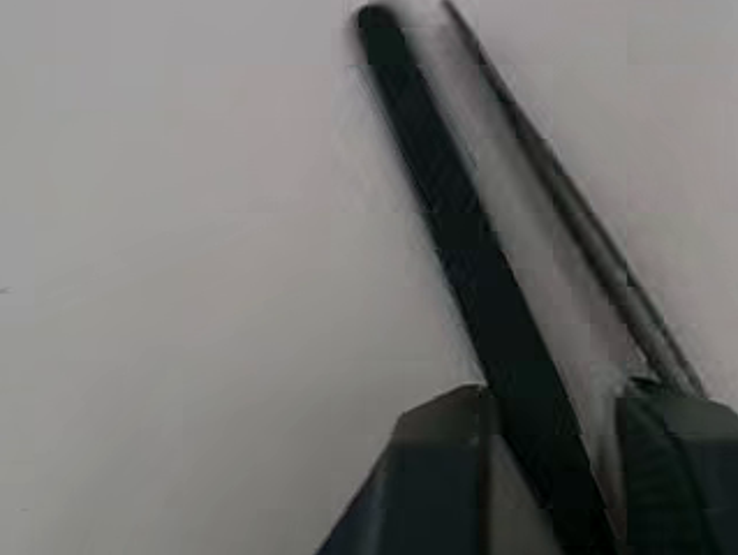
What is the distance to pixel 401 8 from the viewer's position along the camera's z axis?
0.467 feet

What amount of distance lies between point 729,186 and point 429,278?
0.044m

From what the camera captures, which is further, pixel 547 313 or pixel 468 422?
pixel 547 313

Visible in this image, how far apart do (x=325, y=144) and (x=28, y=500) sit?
60 millimetres

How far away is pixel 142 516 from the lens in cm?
10.1

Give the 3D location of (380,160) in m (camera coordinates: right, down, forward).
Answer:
(0.002, -0.016, 0.128)

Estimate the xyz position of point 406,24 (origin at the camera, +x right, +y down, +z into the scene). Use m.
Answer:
(0.006, -0.038, 0.140)

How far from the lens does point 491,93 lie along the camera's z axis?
0.428 feet

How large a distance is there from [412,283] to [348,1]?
53 millimetres

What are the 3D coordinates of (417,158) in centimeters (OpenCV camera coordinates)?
(0.7, -1.5, 11.9)

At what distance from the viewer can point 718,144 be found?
12.5 centimetres

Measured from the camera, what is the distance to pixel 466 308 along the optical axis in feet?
0.353

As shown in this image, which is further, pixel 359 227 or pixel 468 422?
pixel 359 227

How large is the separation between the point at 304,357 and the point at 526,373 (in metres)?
0.027

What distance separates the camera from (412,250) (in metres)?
0.119

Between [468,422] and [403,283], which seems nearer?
[468,422]

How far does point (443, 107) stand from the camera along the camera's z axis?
0.128 m

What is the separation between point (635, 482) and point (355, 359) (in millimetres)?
40

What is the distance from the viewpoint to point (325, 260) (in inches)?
4.73

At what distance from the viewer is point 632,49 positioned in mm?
136
